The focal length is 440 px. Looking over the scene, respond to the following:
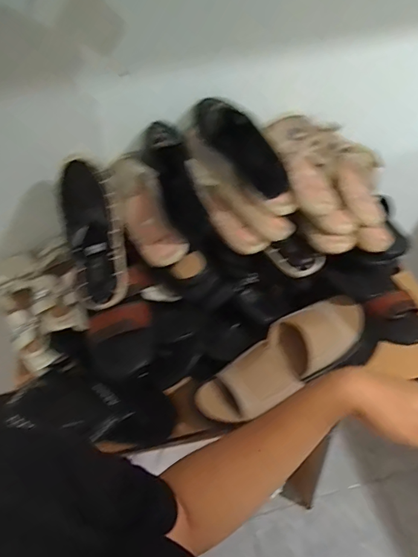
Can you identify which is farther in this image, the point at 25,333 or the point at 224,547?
the point at 224,547

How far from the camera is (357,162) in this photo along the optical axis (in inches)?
28.37

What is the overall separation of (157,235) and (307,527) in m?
0.99

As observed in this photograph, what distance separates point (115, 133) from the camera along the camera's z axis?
77.9 cm

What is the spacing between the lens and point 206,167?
0.68 metres

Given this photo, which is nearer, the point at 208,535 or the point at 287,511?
the point at 208,535

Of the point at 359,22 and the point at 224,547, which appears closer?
the point at 359,22

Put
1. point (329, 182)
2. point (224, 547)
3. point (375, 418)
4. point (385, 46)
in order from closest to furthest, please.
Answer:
point (375, 418) → point (329, 182) → point (385, 46) → point (224, 547)

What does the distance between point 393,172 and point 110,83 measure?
2.375 ft

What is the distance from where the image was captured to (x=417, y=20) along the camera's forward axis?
0.85 metres

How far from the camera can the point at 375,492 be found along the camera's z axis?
1.33 metres

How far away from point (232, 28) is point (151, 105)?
0.20 m

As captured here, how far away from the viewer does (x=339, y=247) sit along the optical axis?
2.183 feet

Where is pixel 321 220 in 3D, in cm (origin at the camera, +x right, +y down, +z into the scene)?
(16.7, -8.5, 64.4)

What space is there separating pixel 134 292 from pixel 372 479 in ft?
3.58

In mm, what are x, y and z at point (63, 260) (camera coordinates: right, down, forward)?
(-257, -33, 769)

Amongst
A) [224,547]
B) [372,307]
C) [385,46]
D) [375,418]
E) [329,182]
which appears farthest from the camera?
[224,547]

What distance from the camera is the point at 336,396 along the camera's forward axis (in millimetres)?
354

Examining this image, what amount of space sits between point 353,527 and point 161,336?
3.120ft

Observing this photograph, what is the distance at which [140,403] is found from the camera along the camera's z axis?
68.7 centimetres

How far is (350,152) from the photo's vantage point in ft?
2.33

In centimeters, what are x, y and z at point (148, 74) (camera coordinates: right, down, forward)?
(-10.0, -33.6, 71.8)

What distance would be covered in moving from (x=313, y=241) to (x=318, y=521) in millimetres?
941
